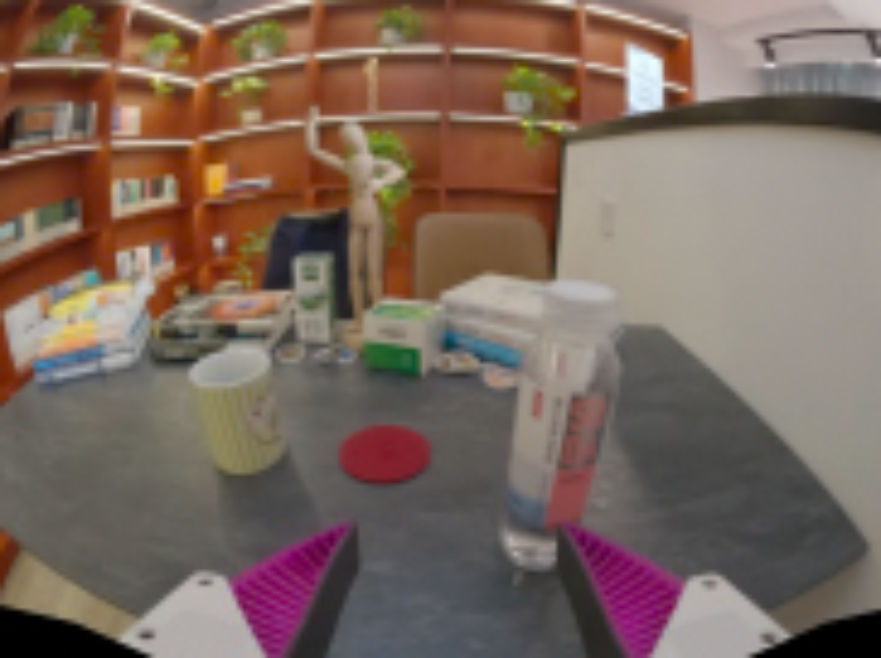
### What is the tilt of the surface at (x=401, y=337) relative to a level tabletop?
88°

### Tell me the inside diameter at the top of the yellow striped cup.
7.2 cm

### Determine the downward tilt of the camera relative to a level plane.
21°

